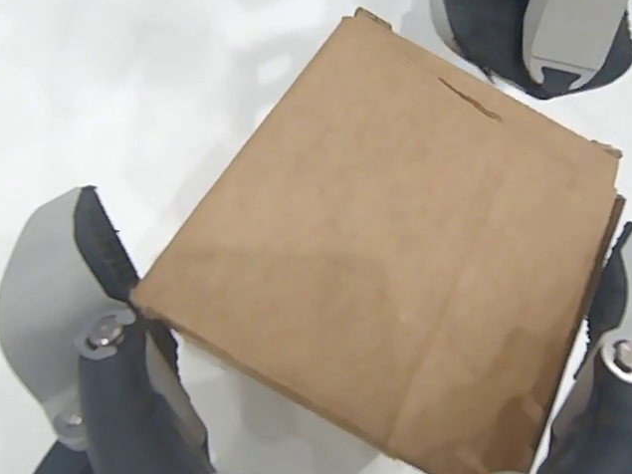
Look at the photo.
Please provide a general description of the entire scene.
A brown cardboard box lies at an angle on a white surface. Grey and black gripper fingers are visible at the lower left and lower right, and another grey and black mechanical part appears at the upper right. The top of the box bears a short dark mark near its upper edge.

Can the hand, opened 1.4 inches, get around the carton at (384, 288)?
no

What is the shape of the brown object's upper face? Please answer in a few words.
Roughly square

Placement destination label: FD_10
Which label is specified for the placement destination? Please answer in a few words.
FD_10

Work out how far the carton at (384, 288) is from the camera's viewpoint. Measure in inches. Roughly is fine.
It's 4 inches away.

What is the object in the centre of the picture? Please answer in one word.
Box

